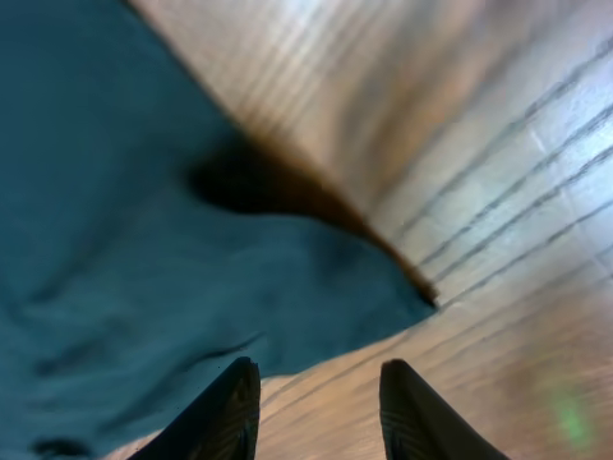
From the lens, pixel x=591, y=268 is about 11cm away.
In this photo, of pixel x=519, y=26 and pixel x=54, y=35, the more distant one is pixel x=54, y=35.
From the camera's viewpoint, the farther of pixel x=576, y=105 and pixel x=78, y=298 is pixel x=78, y=298.
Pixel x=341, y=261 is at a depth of 13cm.
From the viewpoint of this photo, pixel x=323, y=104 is 10cm away.
